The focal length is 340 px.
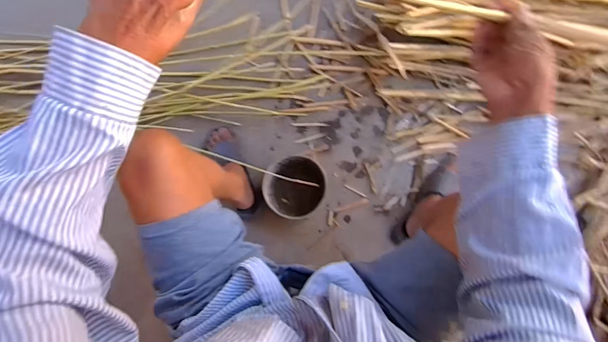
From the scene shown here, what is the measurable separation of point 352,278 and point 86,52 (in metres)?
0.41

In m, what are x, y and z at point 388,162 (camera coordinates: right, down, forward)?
(0.224, -0.020, 0.919)

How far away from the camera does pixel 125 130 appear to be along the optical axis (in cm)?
29.9

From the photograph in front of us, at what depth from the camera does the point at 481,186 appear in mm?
408

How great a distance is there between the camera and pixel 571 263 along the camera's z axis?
34.8cm

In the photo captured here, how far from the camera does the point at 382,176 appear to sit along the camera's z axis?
92.8cm

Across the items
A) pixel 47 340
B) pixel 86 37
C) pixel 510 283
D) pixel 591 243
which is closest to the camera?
pixel 47 340

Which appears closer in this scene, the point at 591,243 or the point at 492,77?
the point at 492,77

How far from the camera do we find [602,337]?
0.77 m

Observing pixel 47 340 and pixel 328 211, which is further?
pixel 328 211

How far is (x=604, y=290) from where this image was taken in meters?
0.81

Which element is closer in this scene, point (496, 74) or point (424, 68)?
point (496, 74)

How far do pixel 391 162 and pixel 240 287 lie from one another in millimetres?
561

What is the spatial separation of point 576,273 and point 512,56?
9.66 inches

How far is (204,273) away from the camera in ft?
1.66

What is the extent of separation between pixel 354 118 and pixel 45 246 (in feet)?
2.59

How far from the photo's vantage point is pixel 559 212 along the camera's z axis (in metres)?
0.37

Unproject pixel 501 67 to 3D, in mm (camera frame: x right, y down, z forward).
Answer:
(233, -122, 419)

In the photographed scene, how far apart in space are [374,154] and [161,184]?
587mm

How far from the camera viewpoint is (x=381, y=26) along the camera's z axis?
926mm

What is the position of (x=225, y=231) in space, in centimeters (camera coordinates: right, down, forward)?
(-12.8, 9.9, 55.0)

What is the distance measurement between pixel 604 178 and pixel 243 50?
980mm

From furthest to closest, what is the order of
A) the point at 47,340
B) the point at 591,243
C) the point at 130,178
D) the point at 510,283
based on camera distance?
the point at 591,243 > the point at 130,178 > the point at 510,283 > the point at 47,340
